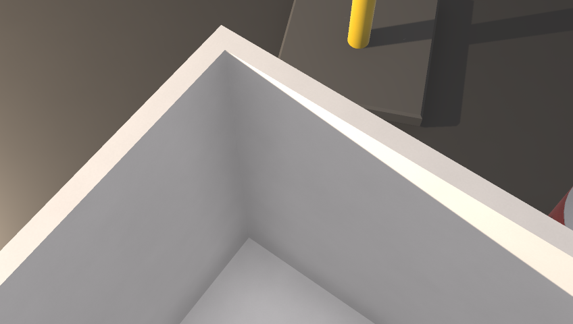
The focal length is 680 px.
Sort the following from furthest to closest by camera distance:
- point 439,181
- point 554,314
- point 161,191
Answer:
1. point 161,191
2. point 554,314
3. point 439,181

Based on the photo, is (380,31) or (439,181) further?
(380,31)

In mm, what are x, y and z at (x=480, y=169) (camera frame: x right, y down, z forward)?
(147, 6, 514)

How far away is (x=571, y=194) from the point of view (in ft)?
1.263

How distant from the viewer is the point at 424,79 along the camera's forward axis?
535mm

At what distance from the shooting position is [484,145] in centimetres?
52.4

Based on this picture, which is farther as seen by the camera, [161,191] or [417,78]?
[417,78]

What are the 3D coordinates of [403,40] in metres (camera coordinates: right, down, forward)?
(0.096, -0.100, 0.553)

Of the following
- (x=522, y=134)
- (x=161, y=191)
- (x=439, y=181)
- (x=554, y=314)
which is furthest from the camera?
(x=522, y=134)

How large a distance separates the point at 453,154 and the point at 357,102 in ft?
0.275

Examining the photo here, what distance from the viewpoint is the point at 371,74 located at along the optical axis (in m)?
0.537

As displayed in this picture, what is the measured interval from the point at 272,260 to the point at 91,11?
0.279m

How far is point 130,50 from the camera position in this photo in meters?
0.567

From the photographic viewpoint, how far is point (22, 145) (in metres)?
0.523

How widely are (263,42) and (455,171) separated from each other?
13.16 inches

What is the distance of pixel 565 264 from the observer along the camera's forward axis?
0.255 m

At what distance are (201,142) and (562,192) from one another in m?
0.307

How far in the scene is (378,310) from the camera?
430mm

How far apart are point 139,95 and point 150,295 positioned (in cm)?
21.5

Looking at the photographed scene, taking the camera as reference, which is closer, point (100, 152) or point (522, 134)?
point (100, 152)

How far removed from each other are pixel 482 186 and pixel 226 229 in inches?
8.13

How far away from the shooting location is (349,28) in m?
0.559

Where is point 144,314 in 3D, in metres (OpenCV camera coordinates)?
(-0.081, 0.088, 0.388)
